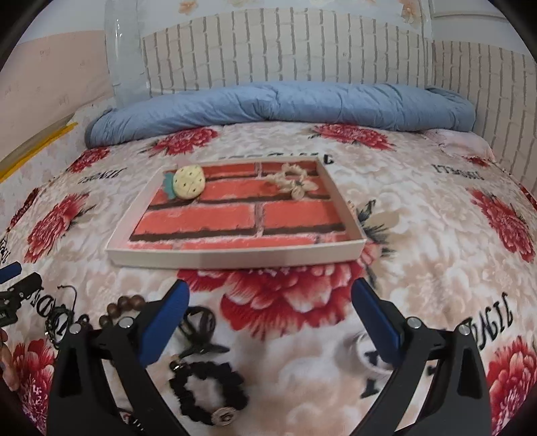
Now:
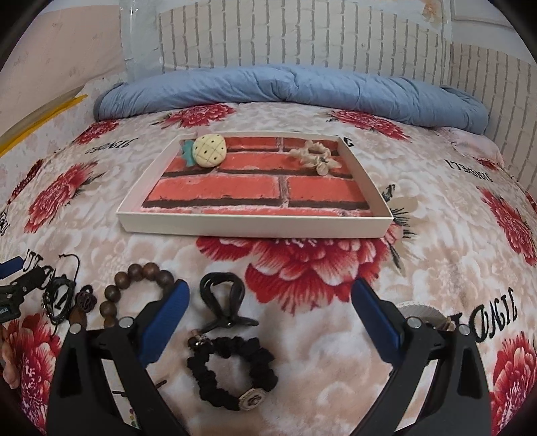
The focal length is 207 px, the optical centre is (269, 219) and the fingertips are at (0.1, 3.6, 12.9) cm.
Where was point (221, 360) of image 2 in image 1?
[198, 381]
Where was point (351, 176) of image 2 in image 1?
[329, 196]
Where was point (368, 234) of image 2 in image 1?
[341, 258]
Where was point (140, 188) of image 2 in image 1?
[127, 222]
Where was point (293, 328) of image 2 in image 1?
[263, 353]
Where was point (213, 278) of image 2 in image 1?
[190, 308]
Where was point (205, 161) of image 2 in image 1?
[185, 194]
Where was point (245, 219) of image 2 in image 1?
[220, 251]
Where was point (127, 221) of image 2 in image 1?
[115, 257]
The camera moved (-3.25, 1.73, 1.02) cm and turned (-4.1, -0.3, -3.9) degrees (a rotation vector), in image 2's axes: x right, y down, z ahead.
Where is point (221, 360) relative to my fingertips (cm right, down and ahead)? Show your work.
Match in image 1: (198, 381)
Lens distortion: too large to triangulate
Depth by eye ≈ 13.5 cm
Right of the camera ≈ -3.9 cm
Down from the camera ≈ 11.3 cm
Offset = (right, down, depth) - fingertips = (-3.9, 11.3, 13.5) - (0.1, 3.6, 12.9) = (-4.0, 7.7, 0.6) cm
If I closed now, would that point be between the fingertips? no
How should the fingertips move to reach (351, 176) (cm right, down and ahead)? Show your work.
Match in image 1: (329, 196)
Lens distortion: too large to triangulate
Depth by eye ≈ 32.4 cm
Right of the camera ≈ 14.0 cm
Down from the camera ≈ -7.4 cm
Offset = (right, down, depth) - fingertips = (14.0, -7.4, 32.4) - (0.1, 3.6, 12.9) = (13.9, -11.0, 19.5) cm
If I closed now, would that point be between the fingertips? no
